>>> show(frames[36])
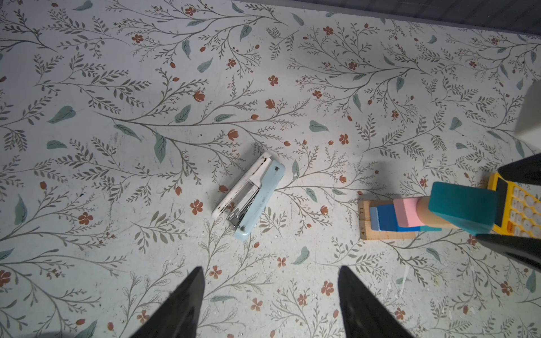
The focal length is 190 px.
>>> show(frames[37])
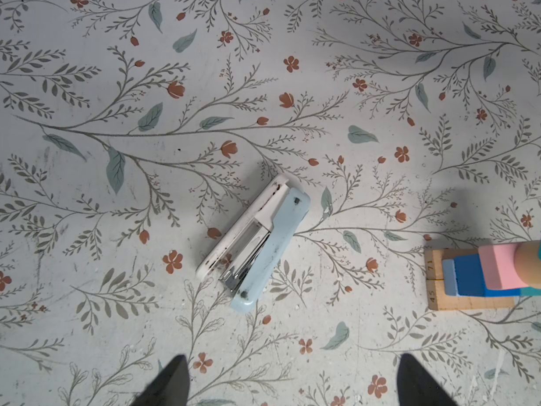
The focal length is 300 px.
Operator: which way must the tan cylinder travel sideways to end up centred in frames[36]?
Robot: Left
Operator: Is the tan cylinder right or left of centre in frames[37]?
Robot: Right
